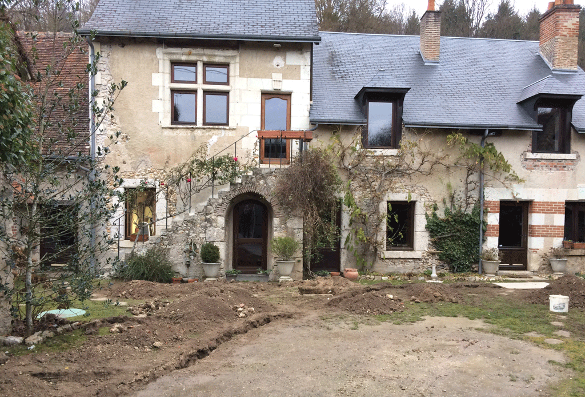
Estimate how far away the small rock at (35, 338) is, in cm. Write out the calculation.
Opposite edges: (24, 340), (42, 337)
True size: about 21.7 cm
Apparent size = sqrt((42 - 24)^2 + (340 - 337)^2) = 18 px
Focal length: about 440 px
Distance from the camera = focal length * true size / apparent size = 440 * 21.7 / 18 = 530.4 cm
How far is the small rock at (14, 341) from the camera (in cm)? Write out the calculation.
Opposite edges: (3, 340), (23, 340)
True size: about 23.0 cm
Apparent size = 23 - 3 = 20 px
Distance from the camera = focal length * true size / apparent size = 440 * 23.0 / 20 = 506.0 cm
